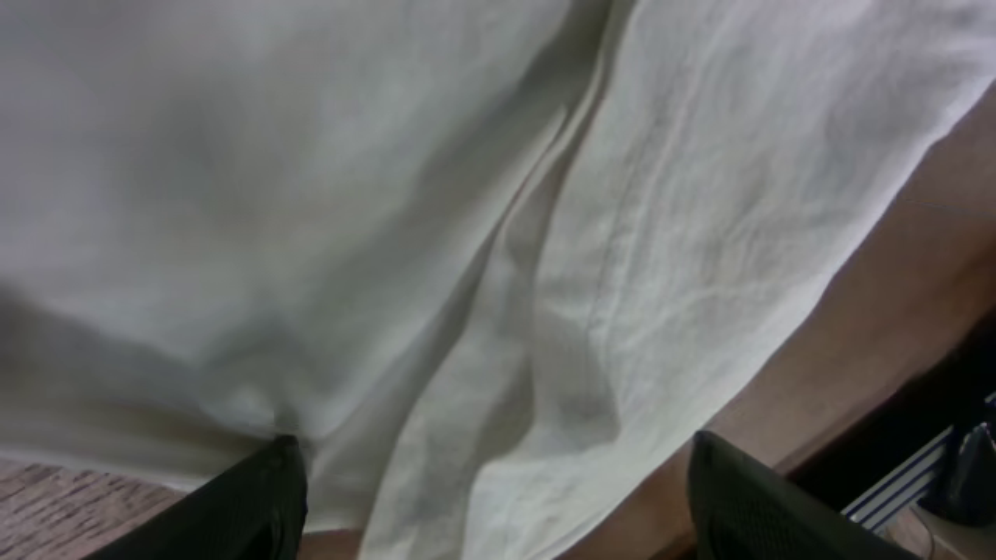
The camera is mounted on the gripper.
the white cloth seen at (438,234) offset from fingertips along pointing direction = 1.7 centimetres
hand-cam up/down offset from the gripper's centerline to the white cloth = up: 3.9 centimetres
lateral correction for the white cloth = left: 1.0 centimetres
